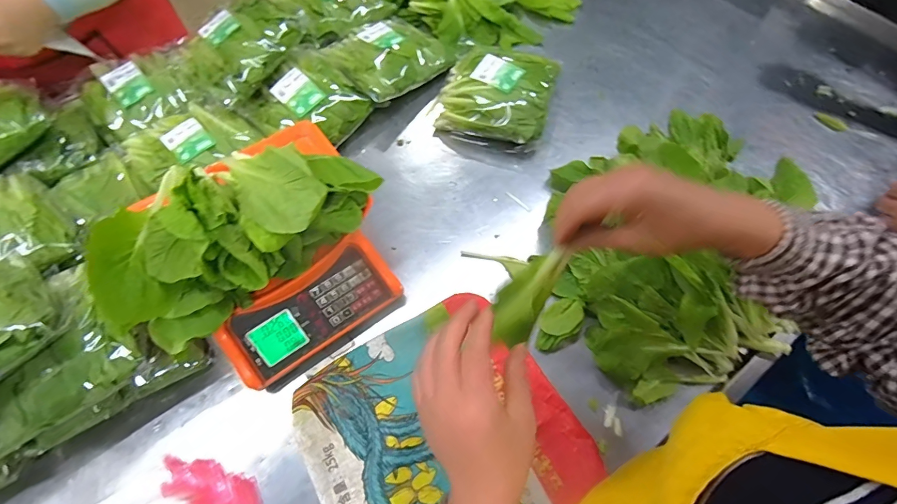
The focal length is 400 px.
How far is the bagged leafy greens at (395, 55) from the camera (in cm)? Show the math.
Endpoints: (321, 51), (453, 63)
True size ≈ 26.2 cm
Size in pixels = √((453 - 321)² + (63 - 51)²) = 133 px
Depth = focal length × true size / size in pixels = 400 × 26.2 / 133 = 78.8 cm
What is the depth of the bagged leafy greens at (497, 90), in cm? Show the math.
Endpoints: (439, 91), (547, 116)
True size ≈ 20.7 cm
Size in pixels = √((547 - 439)² + (116 - 91)²) = 111 px
Depth = focal length × true size / size in pixels = 400 × 20.7 / 111 = 74.6 cm
